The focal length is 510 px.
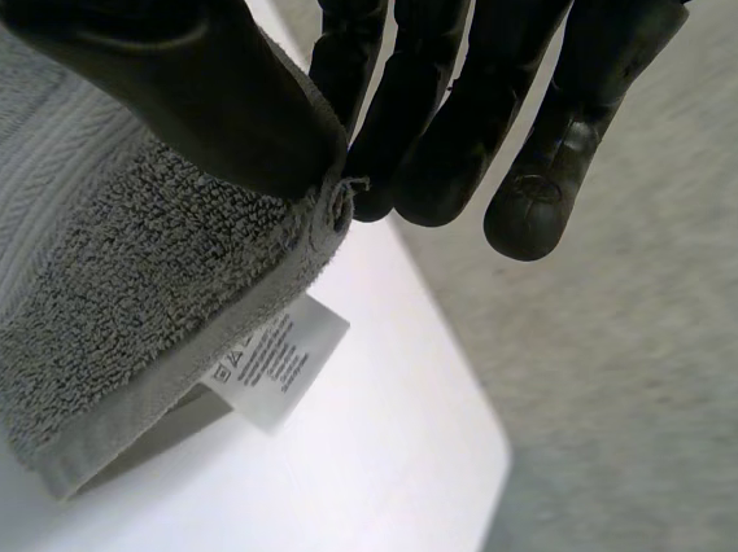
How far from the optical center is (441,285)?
29.07 inches

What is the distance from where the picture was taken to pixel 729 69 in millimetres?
526

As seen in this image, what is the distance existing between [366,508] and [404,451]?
0.096 m

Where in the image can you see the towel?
[121, 255]

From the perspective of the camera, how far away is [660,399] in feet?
2.106

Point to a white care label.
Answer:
(274, 362)

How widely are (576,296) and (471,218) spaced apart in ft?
0.553

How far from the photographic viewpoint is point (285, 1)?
2.431 feet

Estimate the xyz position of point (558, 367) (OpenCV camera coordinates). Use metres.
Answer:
(0.254, 0.123, 0.691)

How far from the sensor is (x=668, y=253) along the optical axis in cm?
60.1

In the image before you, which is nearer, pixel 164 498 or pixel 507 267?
pixel 164 498

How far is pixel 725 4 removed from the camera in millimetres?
511

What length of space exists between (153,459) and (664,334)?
580mm

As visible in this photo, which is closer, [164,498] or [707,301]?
[164,498]

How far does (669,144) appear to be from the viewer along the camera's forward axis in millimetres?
572

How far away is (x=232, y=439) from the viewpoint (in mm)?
384

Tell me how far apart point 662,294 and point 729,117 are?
20.8 cm

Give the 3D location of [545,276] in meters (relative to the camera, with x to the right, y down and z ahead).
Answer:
(0.231, 0.001, 0.671)
